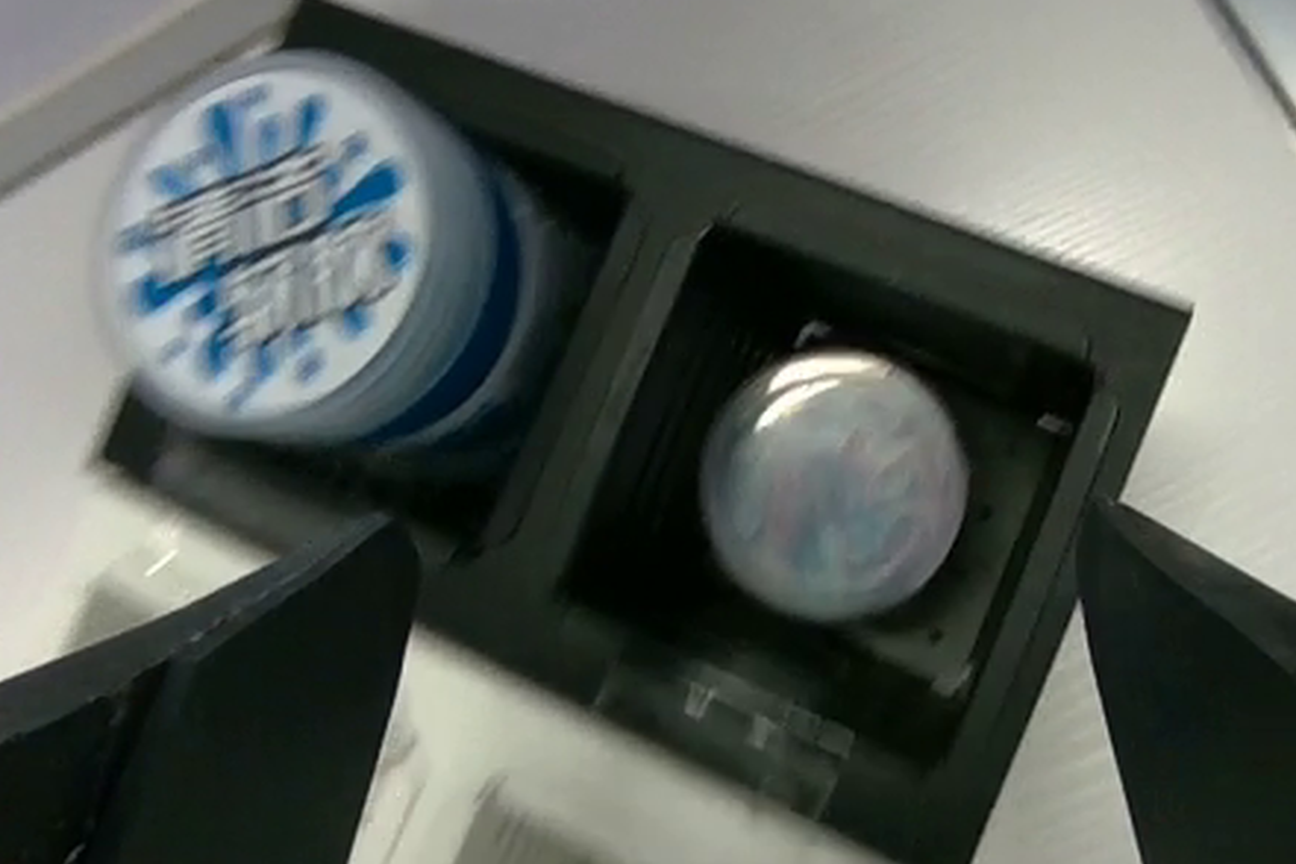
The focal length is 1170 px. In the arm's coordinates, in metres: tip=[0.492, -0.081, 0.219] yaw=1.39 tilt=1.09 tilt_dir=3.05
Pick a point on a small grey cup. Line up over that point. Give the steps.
Small grey cup: pixel (833, 483)
Going straight down, the gripper lands at: (818, 561)
Gap right in the picture ≈ 0.003 m
Gap up in the picture ≈ 0.014 m
Picture right, in the arm's axes = (cos(yaw), sin(yaw)) = (cos(1.39), sin(1.39)) = (0.180, 0.984)
Picture up, in the arm's axes = (-sin(yaw), cos(yaw)) = (-0.984, 0.180)
Move = gap right × picture right + gap up × picture up = 0.003 × (0.180, 0.984) + 0.014 × (-0.984, 0.180) = (-0.013, 0.005) m
Goal = tip + move = (0.492, -0.081) + (-0.013, 0.005) = (0.479, -0.076) m
Length of the move = √((-0.013)² + 0.005²) = 0.014 m
Lined up before the move (within 0.02 m)? 0.014 < 0.02, so yes
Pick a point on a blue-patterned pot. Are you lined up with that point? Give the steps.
Blue-patterned pot: pixel (286, 260)
Going straight down, the gripper lands at: (818, 561)
Gap right in the picture ≈ -0.080 m
Gap up in the picture ≈ 0.048 m
Picture right, in the arm's axes = (cos(yaw), sin(yaw)) = (cos(1.39), sin(1.39)) = (0.180, 0.984)
Picture up, in the arm's axes = (-sin(yaw), cos(yaw)) = (-0.984, 0.180)
Move = gap right × picture right + gap up × picture up = -0.080 × (0.180, 0.984) + 0.048 × (-0.984, 0.180) = (-0.062, -0.070) m
Goal = tip + move = (0.492, -0.081) + (-0.062, -0.070) = (0.430, -0.151) m
Length of the move = √((-0.062)² + (-0.070)²) = 0.094 m
Lined up (within 0.02 m)? 0.094 ≥ 0.02, so no
